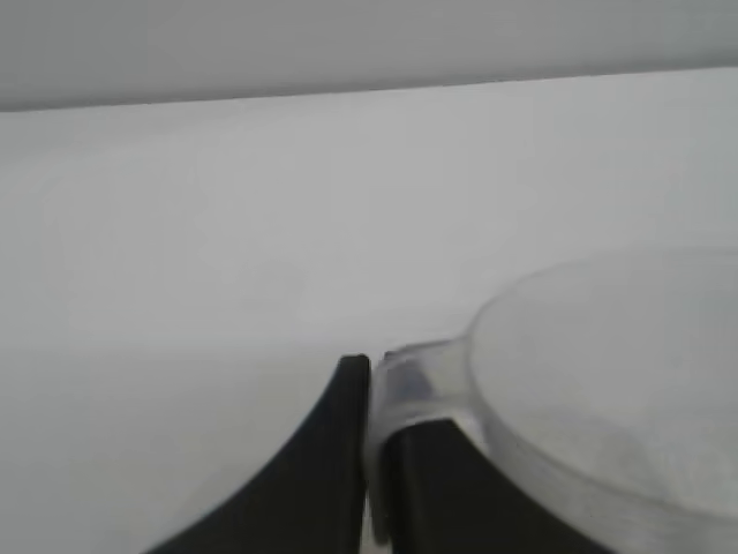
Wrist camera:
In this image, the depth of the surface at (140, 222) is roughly 253 millimeters.
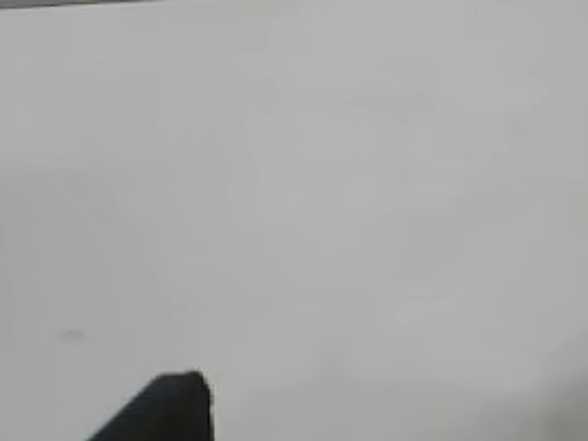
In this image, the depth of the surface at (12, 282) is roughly 285 millimeters.
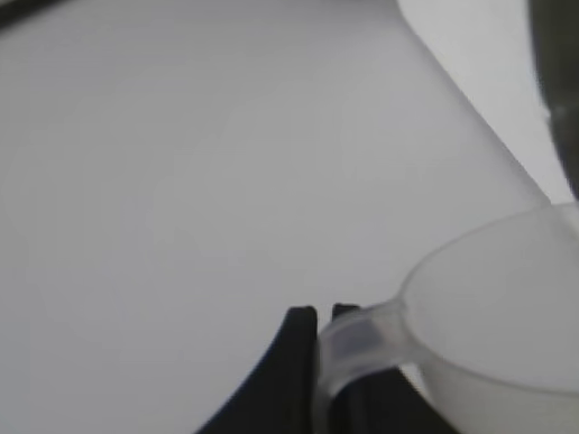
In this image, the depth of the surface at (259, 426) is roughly 76 millimeters.
